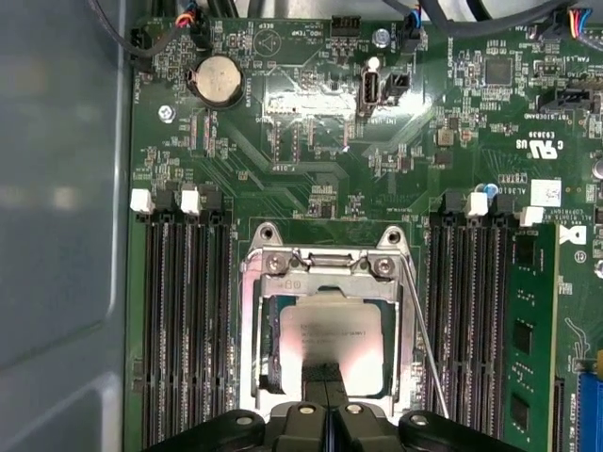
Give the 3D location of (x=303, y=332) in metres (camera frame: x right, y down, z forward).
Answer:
(0.002, 0.043, 0.158)

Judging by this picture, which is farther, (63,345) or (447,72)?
(447,72)

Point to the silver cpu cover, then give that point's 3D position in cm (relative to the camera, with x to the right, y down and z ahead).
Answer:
[325, 281], at (1.1, 2.2, 15.9)

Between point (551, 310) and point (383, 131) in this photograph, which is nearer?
point (551, 310)

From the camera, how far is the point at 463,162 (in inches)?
6.45

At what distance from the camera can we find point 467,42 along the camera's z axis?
16.4 cm

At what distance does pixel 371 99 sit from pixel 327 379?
0.11 m

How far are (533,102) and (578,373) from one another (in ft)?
0.40

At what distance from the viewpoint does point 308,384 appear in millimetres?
139

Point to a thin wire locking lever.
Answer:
(424, 334)

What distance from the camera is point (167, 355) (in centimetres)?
16.5

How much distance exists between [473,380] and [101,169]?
17.9 centimetres

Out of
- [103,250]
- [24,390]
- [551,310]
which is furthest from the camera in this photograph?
[103,250]

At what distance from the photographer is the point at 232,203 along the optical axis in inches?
6.56

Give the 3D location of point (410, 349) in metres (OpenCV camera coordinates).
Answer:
(0.048, 0.052, 0.162)

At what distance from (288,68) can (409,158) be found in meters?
0.07

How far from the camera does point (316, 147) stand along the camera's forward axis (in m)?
0.17

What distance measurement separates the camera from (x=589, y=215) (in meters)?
0.16

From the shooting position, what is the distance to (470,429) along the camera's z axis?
0.10 m
